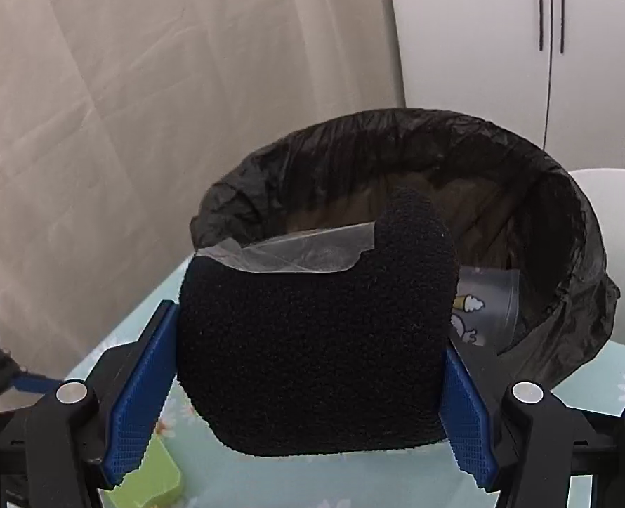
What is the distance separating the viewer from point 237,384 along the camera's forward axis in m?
0.103

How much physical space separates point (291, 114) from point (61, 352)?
69.0cm

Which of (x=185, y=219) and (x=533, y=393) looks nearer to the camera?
(x=533, y=393)

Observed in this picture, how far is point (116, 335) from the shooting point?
46.8 cm

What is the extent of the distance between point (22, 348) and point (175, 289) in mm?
321

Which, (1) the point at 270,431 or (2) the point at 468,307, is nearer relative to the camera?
(1) the point at 270,431

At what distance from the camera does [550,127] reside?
1144mm

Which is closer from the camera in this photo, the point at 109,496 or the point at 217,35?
the point at 109,496

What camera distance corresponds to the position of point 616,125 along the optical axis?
3.267 ft

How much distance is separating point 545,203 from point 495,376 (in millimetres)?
224

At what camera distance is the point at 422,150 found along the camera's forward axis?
0.348 metres

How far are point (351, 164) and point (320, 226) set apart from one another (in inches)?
2.39

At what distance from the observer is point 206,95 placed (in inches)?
28.65

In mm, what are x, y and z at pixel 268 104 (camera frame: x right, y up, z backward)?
(-92, 313, -867)

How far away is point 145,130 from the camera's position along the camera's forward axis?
648 mm

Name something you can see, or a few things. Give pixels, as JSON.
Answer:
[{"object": "black-bagged trash bin", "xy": [401, 181]}]

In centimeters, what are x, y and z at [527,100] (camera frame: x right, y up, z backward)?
(65.6, 44.3, -113.1)

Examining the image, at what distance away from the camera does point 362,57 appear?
111.6 centimetres
